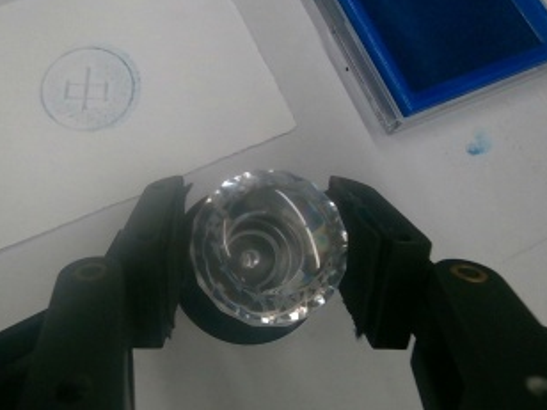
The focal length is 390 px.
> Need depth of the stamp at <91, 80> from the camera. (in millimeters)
164mm.
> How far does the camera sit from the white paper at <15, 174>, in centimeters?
15.3cm.
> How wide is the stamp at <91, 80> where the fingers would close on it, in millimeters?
41mm.
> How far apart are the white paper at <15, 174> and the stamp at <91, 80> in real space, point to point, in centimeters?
5.0cm.
